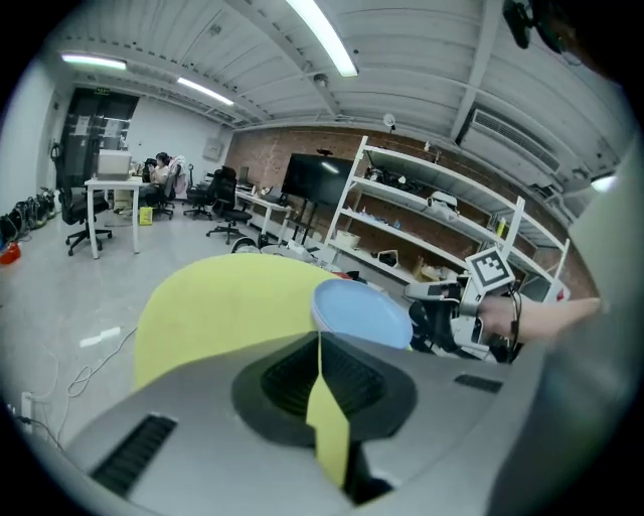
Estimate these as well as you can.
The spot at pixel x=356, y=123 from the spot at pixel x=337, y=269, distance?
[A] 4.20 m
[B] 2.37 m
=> B
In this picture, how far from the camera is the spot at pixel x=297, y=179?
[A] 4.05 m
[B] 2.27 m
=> B
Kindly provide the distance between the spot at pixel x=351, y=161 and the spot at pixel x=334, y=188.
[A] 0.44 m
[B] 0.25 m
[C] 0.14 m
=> A
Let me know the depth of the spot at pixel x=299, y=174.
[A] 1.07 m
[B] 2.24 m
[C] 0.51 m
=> B
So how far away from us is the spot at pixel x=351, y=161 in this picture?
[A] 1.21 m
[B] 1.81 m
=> B
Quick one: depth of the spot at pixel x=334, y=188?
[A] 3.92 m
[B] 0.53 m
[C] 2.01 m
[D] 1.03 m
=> C
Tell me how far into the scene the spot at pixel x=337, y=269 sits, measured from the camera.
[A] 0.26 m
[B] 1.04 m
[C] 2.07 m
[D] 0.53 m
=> C
